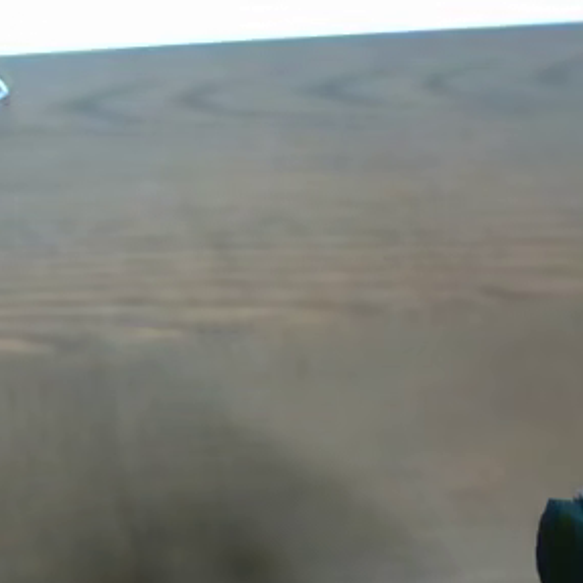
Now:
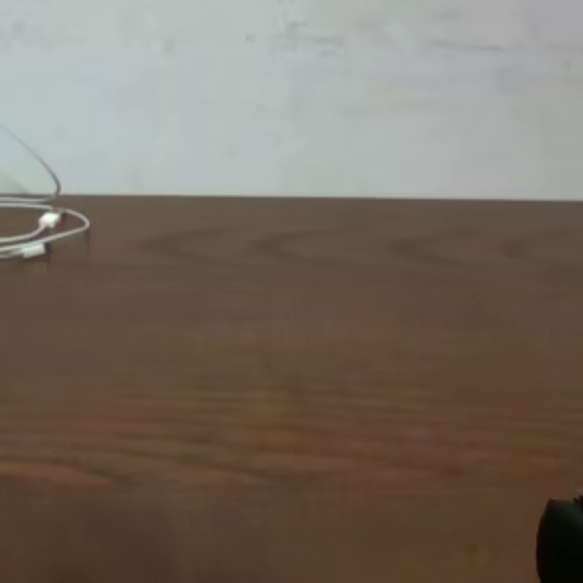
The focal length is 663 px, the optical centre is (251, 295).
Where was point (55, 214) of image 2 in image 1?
out of view
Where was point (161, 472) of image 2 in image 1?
[99, 334]
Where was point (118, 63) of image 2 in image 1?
out of view
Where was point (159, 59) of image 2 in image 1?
out of view
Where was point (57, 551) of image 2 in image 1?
[11, 414]
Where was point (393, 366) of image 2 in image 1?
[313, 215]
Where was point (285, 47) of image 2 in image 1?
out of view
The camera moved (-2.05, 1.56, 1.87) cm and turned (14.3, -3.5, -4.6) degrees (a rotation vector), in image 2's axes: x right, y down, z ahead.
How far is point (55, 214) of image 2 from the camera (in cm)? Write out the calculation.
Same point in image 1: out of view, so can't triangulate
Estimated depth ≈ 56.5 cm
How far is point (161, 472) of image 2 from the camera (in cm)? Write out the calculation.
Same point in image 1: (99, 334)
Lens distortion: small
Without the rotation = (99, 334) rotated by (-14.3, 3.5, 4.6) degrees = (126, 493)
Shift in x = 126 − 161 = -35 px
Pixels from centre = 126 − 251 = -125 px
Depth = (focal length × move right − pixels from centre × move ahead) / shift = (663 × (-2.05) − (-125) × 1.87) / (-35) = (-1359.15 − (-233.75)) / (-35) = -1125.4 / (-35) = 32.2 cm
